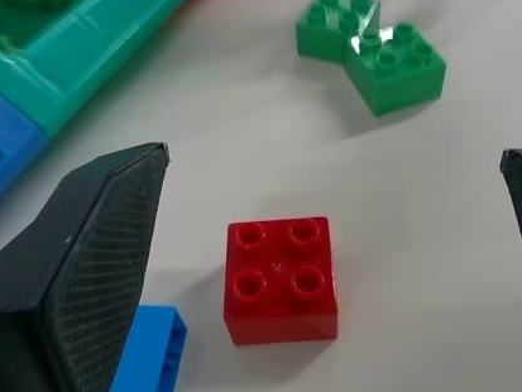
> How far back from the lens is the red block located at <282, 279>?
0.146 metres
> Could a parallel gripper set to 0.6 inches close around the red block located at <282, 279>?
Nope
